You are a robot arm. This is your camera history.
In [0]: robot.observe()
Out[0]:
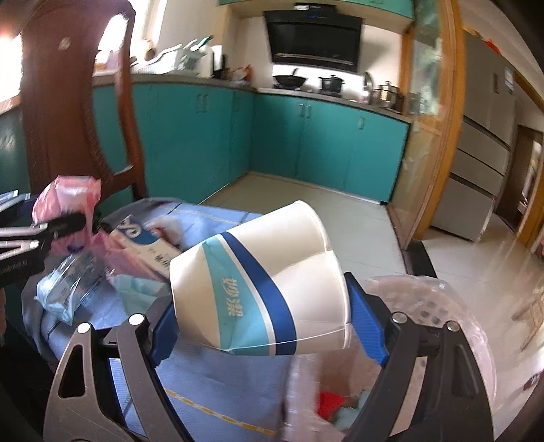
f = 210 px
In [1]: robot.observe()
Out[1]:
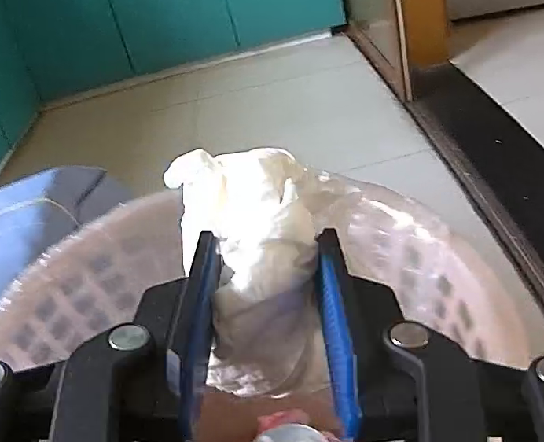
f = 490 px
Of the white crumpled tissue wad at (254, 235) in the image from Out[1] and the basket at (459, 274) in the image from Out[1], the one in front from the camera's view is the white crumpled tissue wad.
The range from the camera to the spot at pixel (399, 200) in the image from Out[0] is 1336 millimetres.
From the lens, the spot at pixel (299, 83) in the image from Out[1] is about 1474 millimetres away.
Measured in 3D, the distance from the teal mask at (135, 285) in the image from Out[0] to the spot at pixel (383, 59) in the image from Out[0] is 2368 millimetres.
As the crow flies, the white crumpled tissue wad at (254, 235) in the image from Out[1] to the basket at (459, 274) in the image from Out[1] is 143 millimetres.
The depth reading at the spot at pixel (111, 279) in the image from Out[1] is 291 millimetres.
